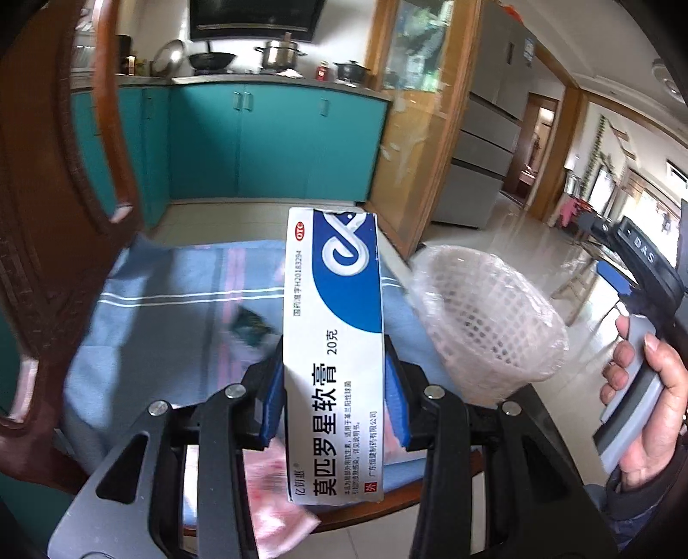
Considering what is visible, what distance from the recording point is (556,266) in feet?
5.94

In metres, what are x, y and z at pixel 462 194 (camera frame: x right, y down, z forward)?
(0.920, -0.588, 1.658)

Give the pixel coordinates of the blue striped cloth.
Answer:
(172, 310)

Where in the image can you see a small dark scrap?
(252, 325)

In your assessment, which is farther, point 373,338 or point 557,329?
point 557,329

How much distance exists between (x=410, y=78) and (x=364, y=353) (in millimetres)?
1635

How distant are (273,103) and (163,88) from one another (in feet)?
2.03

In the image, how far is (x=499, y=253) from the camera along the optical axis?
5.497ft

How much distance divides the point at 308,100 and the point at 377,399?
5.036 feet

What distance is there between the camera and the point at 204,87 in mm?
1008

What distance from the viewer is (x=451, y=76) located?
81.1 centimetres

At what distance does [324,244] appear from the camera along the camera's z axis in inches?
4.42

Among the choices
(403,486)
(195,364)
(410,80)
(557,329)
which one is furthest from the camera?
(410,80)

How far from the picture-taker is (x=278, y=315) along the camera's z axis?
31.3 cm

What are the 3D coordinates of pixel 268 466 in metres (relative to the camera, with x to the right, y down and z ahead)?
(-0.045, 0.132, 0.146)

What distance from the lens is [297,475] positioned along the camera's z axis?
85mm

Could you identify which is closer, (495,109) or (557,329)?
(557,329)

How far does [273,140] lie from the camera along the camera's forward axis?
132.9cm

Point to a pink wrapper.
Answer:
(275, 512)

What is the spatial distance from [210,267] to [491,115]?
189.7 centimetres
